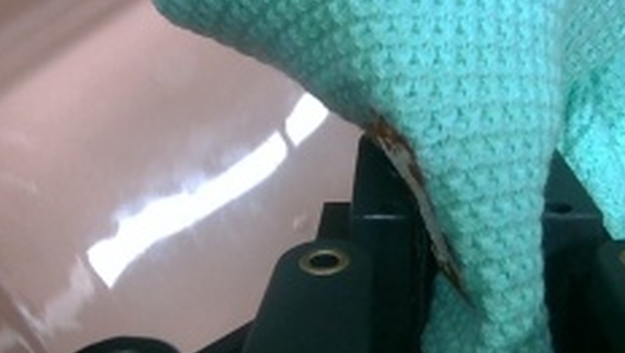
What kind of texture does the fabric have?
A bumpy, knitted-looking texture
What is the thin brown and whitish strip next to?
It is next to the turquoise fabric.
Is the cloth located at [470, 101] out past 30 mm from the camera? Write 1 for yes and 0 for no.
1
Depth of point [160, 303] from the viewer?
202 mm
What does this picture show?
A turquoise fabric item with a thin brown and whitish strip along one edge is by black gripper parts, in front of a glossy pinkish-beige surface.
